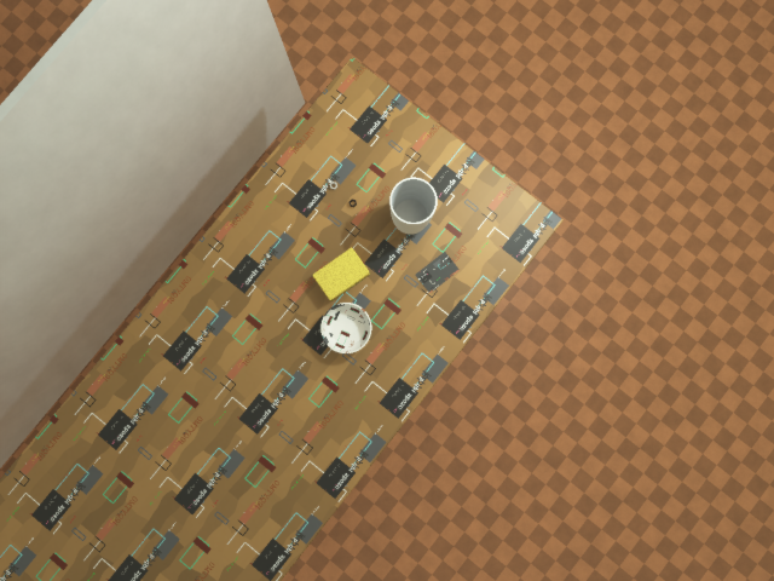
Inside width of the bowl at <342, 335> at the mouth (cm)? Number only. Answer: 10.3
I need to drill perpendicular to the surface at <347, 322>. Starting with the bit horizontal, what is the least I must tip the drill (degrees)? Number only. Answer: 90
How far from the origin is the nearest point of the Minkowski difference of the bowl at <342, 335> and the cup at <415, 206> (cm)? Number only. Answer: 18.9
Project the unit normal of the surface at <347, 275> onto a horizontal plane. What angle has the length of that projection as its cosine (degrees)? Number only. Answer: 90
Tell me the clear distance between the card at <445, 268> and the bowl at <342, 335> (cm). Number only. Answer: 14.1
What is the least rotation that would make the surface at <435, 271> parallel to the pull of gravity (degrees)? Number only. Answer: 90
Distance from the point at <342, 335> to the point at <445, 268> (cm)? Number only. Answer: 27.5
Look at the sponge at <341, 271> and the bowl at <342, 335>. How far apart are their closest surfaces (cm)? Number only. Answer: 1.5
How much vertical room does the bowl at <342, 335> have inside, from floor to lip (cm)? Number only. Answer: 3.5
